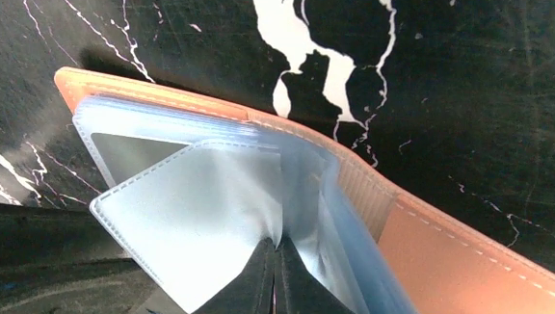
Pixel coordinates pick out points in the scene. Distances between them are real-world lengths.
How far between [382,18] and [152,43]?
57mm

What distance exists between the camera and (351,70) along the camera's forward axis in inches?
3.44

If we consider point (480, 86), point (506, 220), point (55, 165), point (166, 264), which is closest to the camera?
point (480, 86)

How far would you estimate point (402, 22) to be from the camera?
7.6 cm

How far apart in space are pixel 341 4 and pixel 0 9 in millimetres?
97

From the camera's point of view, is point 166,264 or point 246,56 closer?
point 246,56

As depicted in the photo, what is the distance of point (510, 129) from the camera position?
3.25 inches

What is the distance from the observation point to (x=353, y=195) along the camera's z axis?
107mm

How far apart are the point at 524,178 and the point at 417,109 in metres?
0.029

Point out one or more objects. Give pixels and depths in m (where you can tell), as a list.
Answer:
- card holder (488, 273)
- table (497, 51): 0.073 m

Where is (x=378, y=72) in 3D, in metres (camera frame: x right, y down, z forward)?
(0.020, -0.017, 0.085)

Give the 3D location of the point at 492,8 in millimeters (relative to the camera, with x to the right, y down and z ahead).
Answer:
(35, -24, 68)

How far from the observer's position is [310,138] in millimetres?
104

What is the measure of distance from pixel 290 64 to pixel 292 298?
0.164ft

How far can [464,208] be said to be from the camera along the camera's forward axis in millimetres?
103

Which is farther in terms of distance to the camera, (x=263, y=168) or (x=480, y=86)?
(x=263, y=168)

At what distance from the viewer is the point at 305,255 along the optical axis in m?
0.122

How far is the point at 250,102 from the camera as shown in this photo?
10.6 cm
